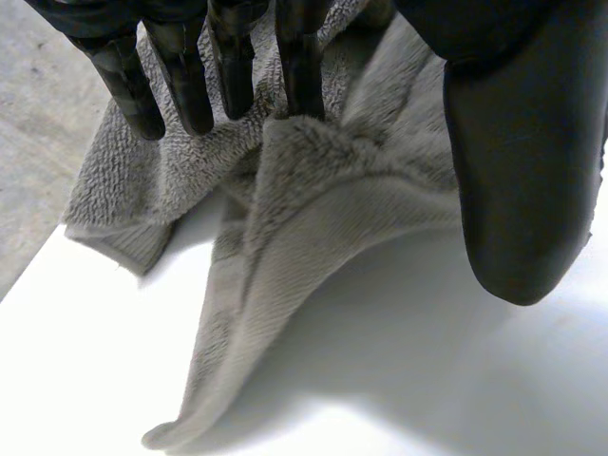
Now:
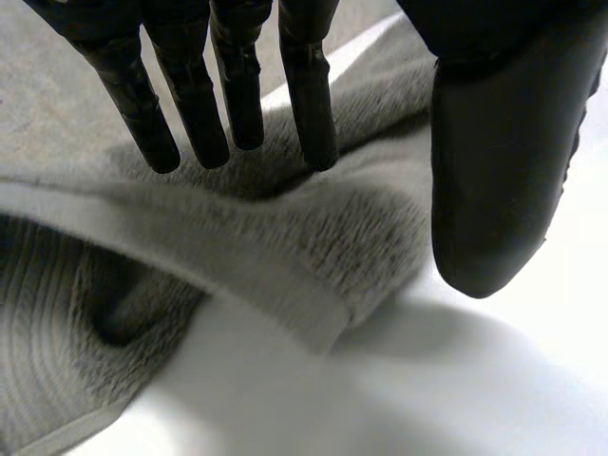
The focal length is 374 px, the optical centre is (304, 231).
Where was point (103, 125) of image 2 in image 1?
[1, 178]
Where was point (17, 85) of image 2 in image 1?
out of view
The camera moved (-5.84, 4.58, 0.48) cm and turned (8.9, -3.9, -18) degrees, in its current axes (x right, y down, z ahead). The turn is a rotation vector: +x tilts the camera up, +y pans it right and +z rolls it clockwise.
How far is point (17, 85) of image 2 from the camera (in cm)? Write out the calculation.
In image 1: out of view, so can't triangulate
Estimated depth ≈ 50.5 cm
